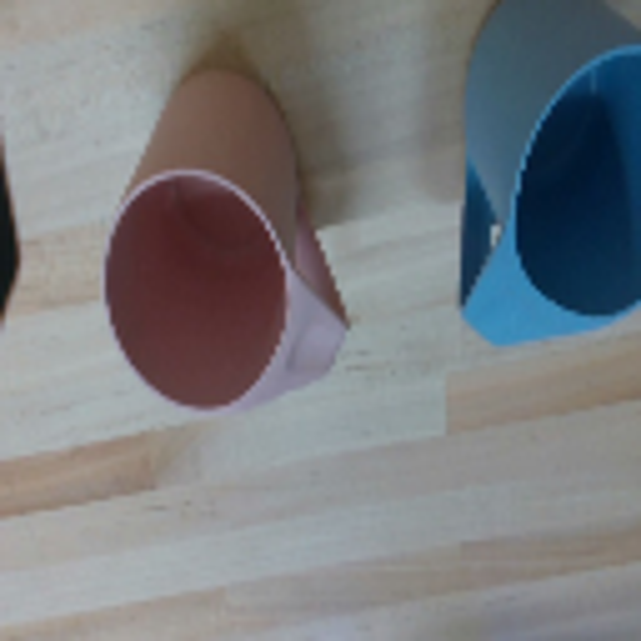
depth from camera for point [583, 277]
(in mm) 276 millimeters
Please give distance of point [583, 277] from point [618, 483]. (in mm) 193 millimeters
quick check: point [132, 448] or point [102, 137] closer to cam? point [102, 137]
Which one is farther, camera-wise: point [618, 483] or point [82, 72]? point [618, 483]
How far away does point [302, 508] sit from the point where this was shot? (in mm) 423 millimeters
